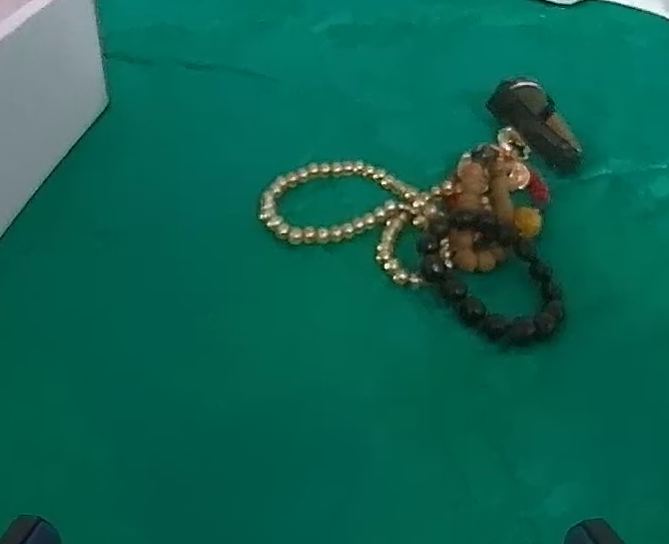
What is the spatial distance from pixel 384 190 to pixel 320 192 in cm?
3.6

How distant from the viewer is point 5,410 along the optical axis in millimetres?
230

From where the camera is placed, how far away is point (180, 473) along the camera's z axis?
219mm

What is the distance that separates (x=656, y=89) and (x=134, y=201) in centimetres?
45.3

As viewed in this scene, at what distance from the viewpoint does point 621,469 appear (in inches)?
9.05

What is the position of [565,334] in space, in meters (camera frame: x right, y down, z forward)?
(0.111, 0.028, 0.282)

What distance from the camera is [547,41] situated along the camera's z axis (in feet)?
1.72

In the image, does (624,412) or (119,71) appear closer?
(624,412)

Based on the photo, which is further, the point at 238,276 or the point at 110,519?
the point at 238,276

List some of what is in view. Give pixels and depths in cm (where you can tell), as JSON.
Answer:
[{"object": "black bead bracelet", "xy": [515, 298]}, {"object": "green cloth", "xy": [274, 489], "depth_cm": 21.7}, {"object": "gold pearl necklace", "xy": [314, 202]}, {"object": "black watch", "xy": [540, 127], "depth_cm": 37.0}]

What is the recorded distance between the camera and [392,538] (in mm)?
206

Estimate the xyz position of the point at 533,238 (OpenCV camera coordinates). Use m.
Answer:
(0.109, -0.020, 0.329)

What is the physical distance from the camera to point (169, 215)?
32.0cm

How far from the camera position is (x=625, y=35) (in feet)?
1.88

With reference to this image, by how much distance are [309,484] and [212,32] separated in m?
0.39

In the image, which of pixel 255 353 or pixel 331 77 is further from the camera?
pixel 331 77

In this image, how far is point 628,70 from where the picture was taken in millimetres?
509
